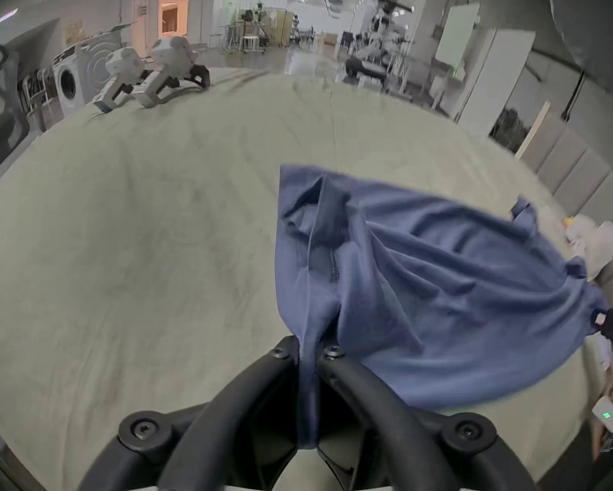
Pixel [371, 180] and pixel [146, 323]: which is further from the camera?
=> pixel [371, 180]
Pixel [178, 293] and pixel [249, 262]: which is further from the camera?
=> pixel [249, 262]
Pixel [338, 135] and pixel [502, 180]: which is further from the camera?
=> pixel [502, 180]
